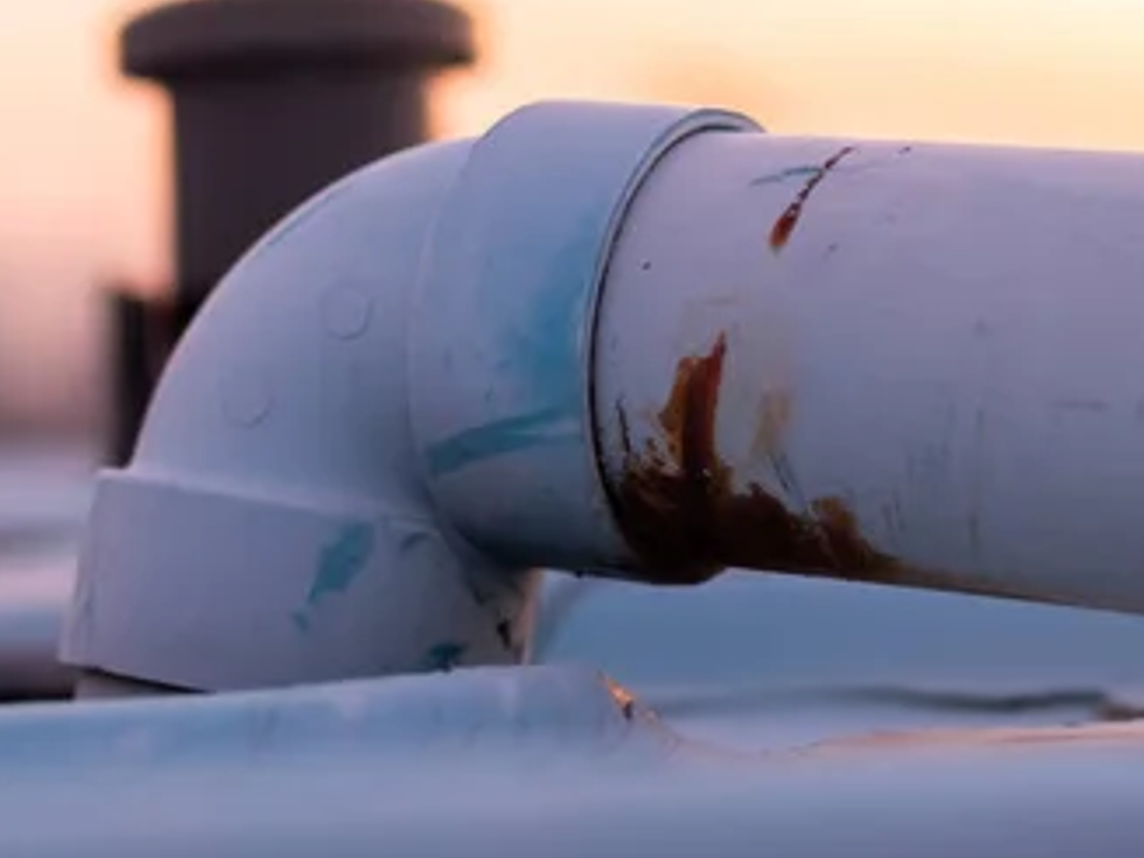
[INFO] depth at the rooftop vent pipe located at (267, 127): 208.5 cm.
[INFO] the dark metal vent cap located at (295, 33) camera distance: 204.7 cm.
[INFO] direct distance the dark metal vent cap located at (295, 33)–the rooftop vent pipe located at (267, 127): 7.5 cm.
